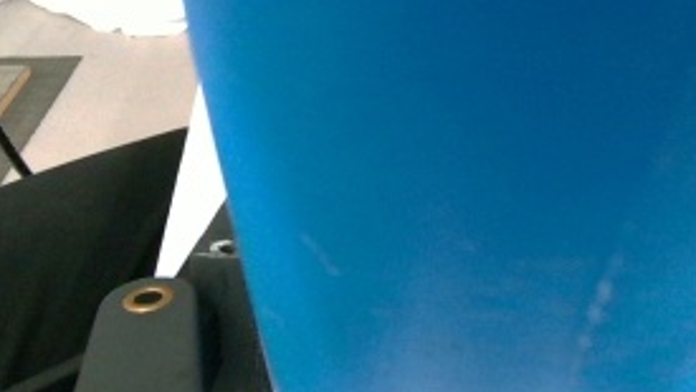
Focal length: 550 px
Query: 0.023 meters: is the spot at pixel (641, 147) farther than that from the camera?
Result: Yes.
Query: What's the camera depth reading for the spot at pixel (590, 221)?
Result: 0.043 meters.
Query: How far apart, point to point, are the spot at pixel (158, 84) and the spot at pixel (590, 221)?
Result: 1.647 meters.
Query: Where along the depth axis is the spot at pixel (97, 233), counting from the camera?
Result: 0.390 meters.
